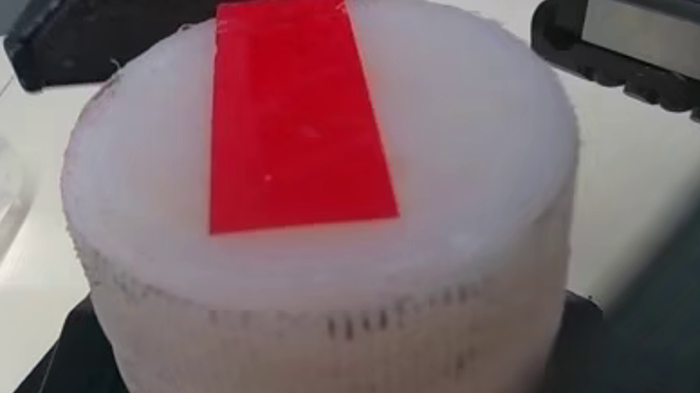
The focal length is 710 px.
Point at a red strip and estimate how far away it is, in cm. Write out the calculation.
Position in the image: (298, 150)
Endpoints: (213, 117), (370, 102)
Size in pixels = sqrt((370 - 213)**2 + (117 - 102)**2) = 158 px
Actual size ~ 1.3 cm
Distance from the camera = focal length * actual size / size in pixels = 710 * 1.3 / 158 = 5.8 cm
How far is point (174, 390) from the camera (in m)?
0.059
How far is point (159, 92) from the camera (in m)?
0.063
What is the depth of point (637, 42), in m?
0.099
